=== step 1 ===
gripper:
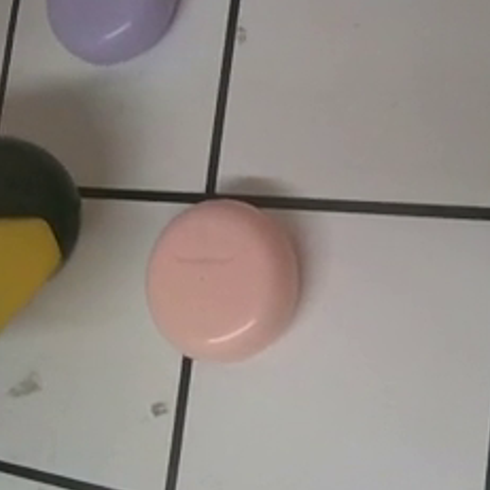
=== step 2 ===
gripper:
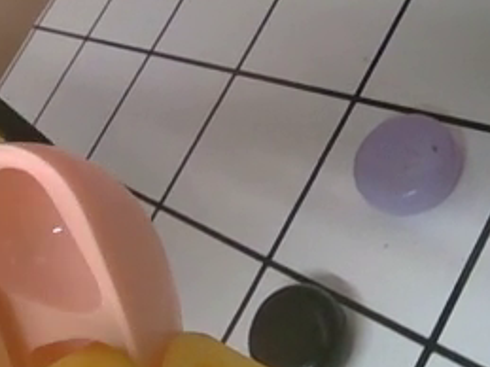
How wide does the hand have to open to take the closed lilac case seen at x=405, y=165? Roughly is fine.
48 mm
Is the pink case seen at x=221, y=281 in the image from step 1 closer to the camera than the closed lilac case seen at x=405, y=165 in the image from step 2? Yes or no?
yes
